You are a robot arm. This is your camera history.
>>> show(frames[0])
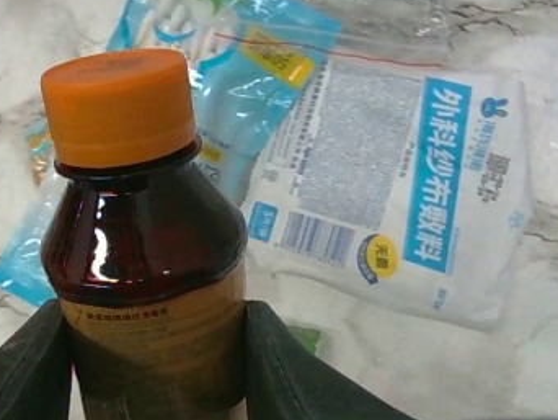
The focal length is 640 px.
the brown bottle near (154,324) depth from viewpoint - 119 mm
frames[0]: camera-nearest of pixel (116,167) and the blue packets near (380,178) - Pixel (116,167)
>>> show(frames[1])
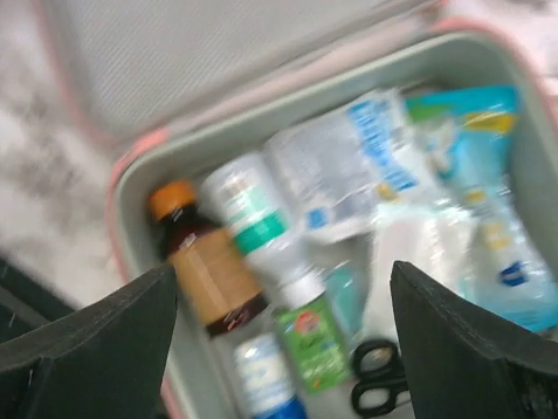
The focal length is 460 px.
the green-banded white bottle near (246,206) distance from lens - 282 mm
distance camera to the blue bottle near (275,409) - 278 mm
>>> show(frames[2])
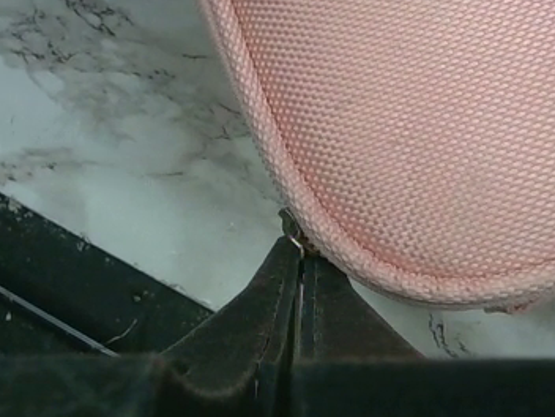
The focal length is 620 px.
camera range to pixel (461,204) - 110 mm
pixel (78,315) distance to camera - 226 mm
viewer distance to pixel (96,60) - 234 mm
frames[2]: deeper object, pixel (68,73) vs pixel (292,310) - Pixel (68,73)
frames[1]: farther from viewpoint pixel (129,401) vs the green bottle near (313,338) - The green bottle near (313,338)
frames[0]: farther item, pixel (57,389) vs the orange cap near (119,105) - The orange cap near (119,105)
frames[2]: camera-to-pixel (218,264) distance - 214 mm
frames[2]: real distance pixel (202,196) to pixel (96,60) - 67 mm
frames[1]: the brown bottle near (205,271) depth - 282 mm
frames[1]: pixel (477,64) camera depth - 266 mm
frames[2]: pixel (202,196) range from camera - 218 mm
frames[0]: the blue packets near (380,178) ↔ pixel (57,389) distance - 194 mm
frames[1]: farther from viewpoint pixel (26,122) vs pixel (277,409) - Pixel (26,122)
